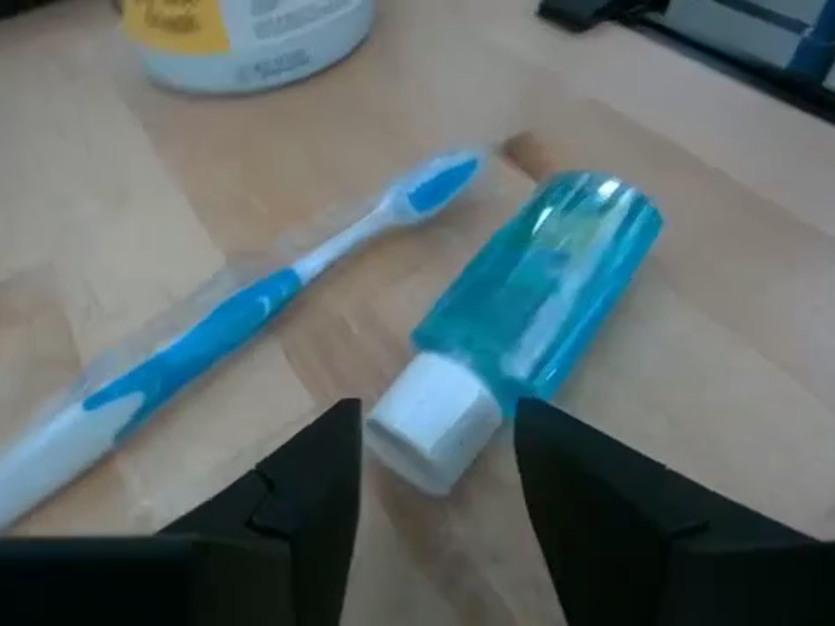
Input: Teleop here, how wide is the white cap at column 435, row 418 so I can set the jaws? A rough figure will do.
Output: 2 centimetres
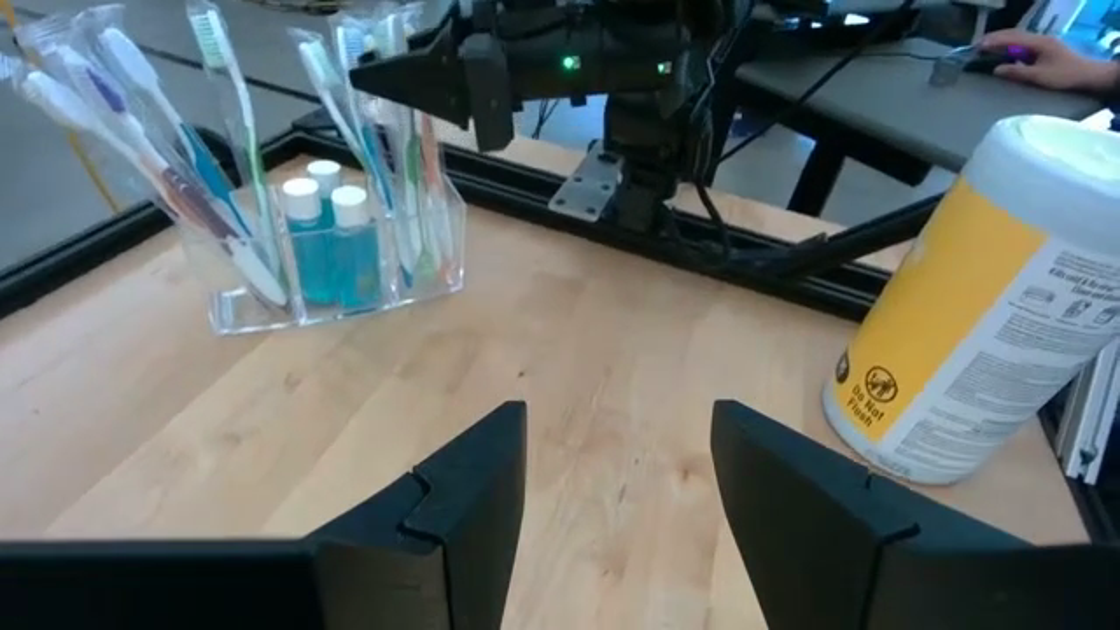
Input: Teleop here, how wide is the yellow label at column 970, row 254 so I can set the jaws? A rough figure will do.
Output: 5 centimetres
